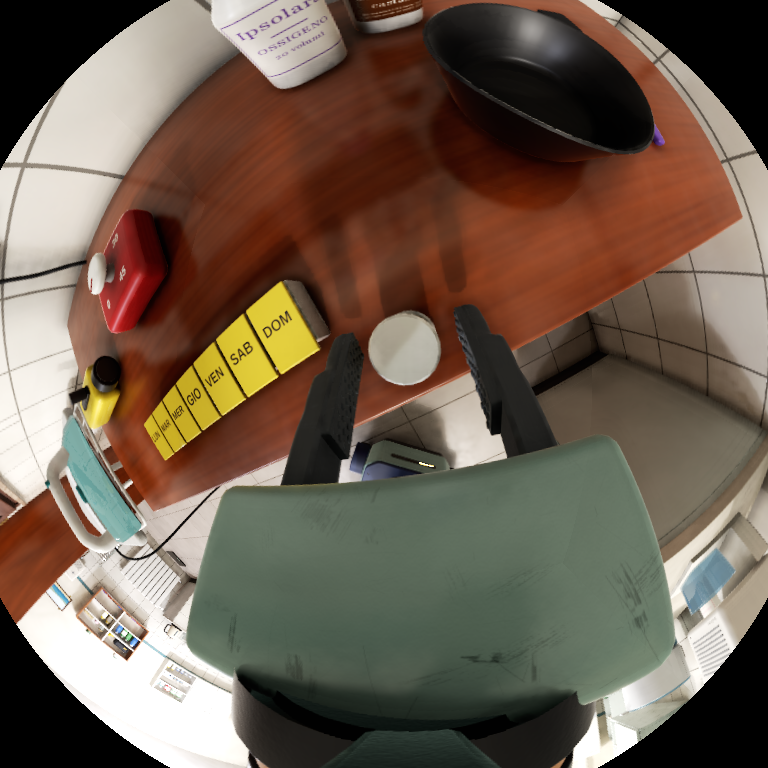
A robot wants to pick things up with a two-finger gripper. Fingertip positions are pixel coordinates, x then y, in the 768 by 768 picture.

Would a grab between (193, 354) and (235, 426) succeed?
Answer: Yes

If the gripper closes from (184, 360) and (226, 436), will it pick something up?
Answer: Yes

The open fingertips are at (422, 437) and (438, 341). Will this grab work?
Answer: No

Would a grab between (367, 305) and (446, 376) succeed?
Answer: Yes

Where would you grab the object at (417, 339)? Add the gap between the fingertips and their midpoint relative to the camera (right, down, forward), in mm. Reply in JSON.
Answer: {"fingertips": [[363, 319], [455, 360]], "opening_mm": 50, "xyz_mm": [12, -22, 128]}

